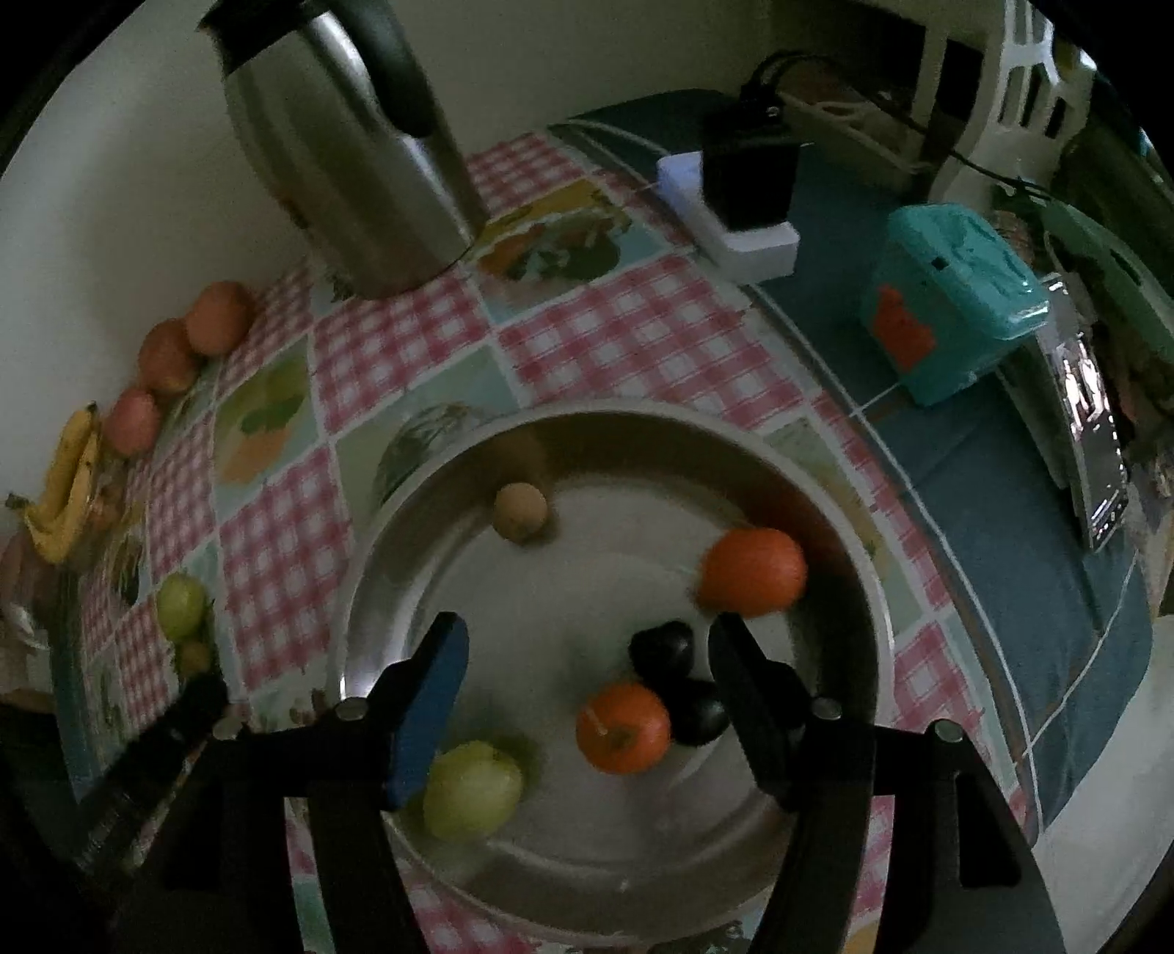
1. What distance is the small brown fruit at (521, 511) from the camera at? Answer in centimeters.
18.7
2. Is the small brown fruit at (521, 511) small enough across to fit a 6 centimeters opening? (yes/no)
Yes
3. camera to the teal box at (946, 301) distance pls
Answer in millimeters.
131
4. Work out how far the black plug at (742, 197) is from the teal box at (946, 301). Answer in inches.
4.5
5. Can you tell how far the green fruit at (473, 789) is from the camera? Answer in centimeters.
14.9
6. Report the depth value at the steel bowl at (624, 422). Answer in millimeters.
184
